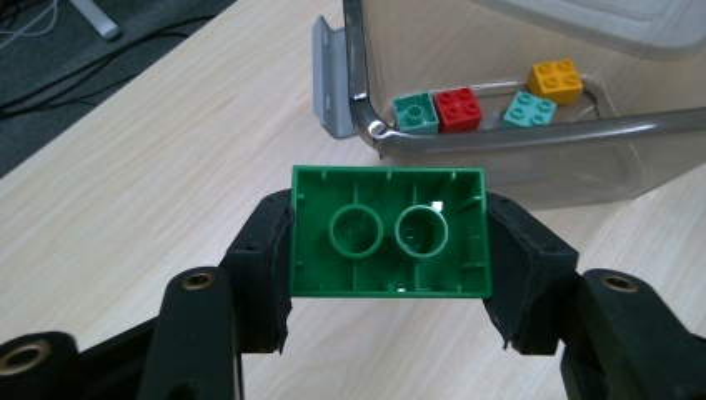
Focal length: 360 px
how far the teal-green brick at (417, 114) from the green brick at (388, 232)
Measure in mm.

222 millimeters or so.

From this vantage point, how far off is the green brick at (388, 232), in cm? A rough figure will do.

9 centimeters, roughly.

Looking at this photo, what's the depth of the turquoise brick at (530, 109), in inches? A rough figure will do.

Approximately 11 inches.

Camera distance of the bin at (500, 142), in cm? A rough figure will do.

Around 16 centimeters.

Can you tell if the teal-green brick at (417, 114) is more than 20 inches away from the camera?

no

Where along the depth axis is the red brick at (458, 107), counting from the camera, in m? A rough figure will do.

The depth is 0.29 meters.

